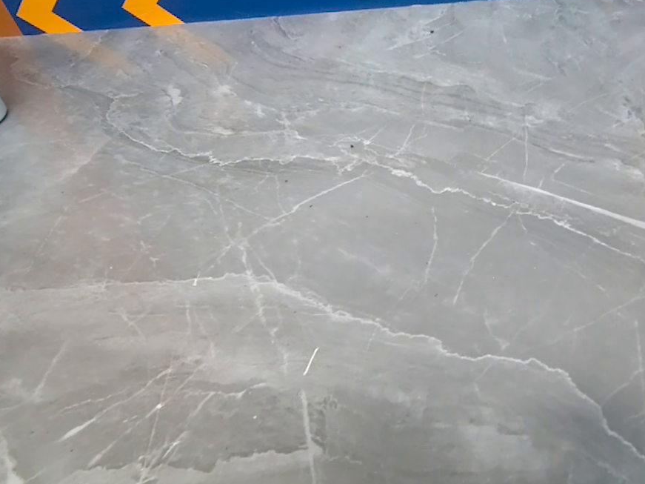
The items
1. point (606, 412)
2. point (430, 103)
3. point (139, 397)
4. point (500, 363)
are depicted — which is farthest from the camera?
point (430, 103)

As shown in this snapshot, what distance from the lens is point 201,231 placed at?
27.0 cm

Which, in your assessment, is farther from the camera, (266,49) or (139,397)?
(266,49)

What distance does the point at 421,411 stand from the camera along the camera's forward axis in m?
0.184

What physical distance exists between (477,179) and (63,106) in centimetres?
27.4

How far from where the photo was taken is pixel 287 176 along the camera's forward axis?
0.937 feet

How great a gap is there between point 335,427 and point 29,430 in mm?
114

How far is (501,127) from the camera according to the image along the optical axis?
0.922ft

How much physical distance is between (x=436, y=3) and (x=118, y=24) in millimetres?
269

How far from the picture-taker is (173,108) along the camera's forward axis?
0.350 meters

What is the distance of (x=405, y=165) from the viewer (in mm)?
274

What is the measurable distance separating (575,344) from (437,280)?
0.214ft

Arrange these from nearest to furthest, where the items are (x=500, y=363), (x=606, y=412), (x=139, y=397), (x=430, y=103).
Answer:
(x=606, y=412)
(x=500, y=363)
(x=139, y=397)
(x=430, y=103)

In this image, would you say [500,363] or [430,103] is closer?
[500,363]

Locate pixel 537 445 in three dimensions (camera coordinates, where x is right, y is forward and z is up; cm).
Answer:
(7.7, 16.5, -6.8)

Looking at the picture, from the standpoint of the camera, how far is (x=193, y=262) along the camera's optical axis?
0.845 ft

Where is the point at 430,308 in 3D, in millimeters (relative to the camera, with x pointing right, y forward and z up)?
(48, 212, -27)

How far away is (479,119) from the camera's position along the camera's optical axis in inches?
11.37

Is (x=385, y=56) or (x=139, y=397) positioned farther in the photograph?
(x=385, y=56)

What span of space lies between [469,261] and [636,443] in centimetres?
9.8

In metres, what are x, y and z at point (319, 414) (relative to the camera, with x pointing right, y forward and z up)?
(0.001, 0.193, -0.060)

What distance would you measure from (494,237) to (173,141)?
20.0 cm

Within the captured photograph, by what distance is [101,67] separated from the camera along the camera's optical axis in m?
0.401
